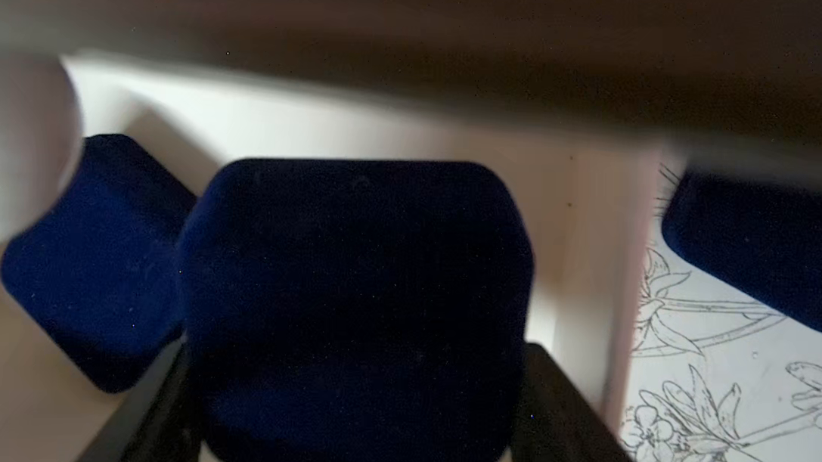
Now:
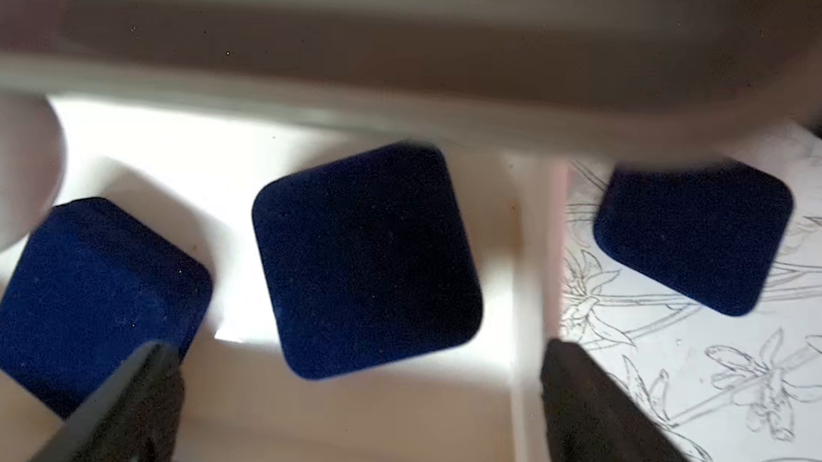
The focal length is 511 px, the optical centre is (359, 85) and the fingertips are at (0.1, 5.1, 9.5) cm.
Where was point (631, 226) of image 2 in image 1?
[706, 226]
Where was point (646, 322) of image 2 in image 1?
[719, 331]
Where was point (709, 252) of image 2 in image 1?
[800, 260]
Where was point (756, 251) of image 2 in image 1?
out of view
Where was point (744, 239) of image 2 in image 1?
out of view
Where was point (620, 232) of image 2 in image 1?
[693, 231]
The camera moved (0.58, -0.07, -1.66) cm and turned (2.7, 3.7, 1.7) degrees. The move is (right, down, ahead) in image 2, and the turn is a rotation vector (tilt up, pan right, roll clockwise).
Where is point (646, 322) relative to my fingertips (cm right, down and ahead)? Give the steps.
Match in image 1: (719, 331)
Lens distortion: small
With the camera's turn undone = (719, 331) rotated by (-2.7, -3.7, -1.7) degrees = (686, 340)
Parallax in x = 686 - 646 = 40 px
Pixels from centre = 686 - 359 = 327 px
Depth = (focal length × move right - pixels from centre × move ahead) / parallax = (511 × 0.58 - 327 × (-1.66)) / 40 = (296.38 - (-542.82)) / 40 = 839.2 / 40 = 21.0 cm
Right of the camera ≈ 11.8 cm
Down from the camera ≈ 9.1 cm
Offset = (right, down, depth) - fingertips = (11.8, 9.1, 21.0) - (0.1, 5.1, 9.5) = (11.7, 4.0, 11.5) cm
If I closed now, would that point be between the fingertips? no
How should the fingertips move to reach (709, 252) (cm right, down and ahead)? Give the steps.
Match in image 1: (800, 260)
Lens distortion: small
With the camera's turn undone = (800, 260) rotated by (-2.7, -3.7, -1.7) degrees = (757, 265)
Parallax in x = 757 - 709 = 48 px
Pixels from centre = 757 - 359 = 398 px
Depth = (focal length × move right - pixels from centre × move ahead) / parallax = (511 × 0.58 - 398 × (-1.66)) / 48 = (296.38 - (-660.68)) / 48 = 957.06 / 48 = 19.9 cm
Right of the camera ≈ 13.7 cm
Down from the camera ≈ 6.1 cm
Offset = (right, down, depth) - fingertips = (13.7, 6.1, 19.9) - (0.1, 5.1, 9.5) = (13.6, 1.0, 10.4) cm
If I closed now, would that point be between the fingertips? no
